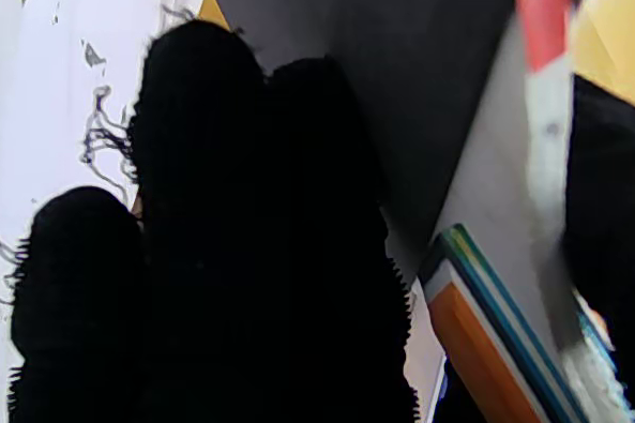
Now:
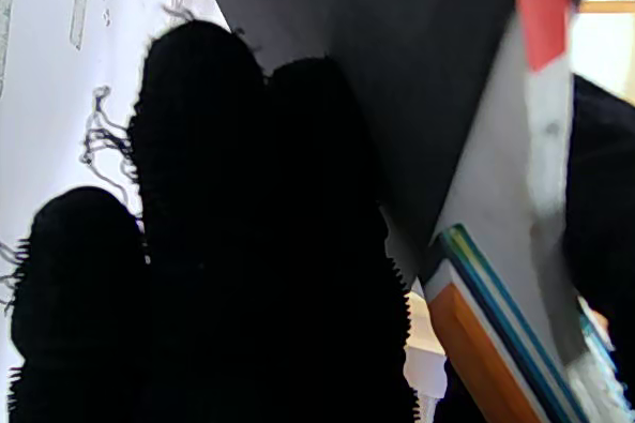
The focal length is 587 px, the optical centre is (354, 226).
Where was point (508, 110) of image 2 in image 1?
on the gripper
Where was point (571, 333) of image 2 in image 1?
on the gripper
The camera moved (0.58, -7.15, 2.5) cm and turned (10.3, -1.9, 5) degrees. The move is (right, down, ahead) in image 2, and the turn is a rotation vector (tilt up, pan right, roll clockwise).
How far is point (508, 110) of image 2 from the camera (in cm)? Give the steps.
Match in image 1: it moves with the camera, so can't triangulate
Depth ~ 6.8 cm
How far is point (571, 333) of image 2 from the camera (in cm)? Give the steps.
Match in image 1: it moves with the camera, so can't triangulate
Depth ~ 8.0 cm
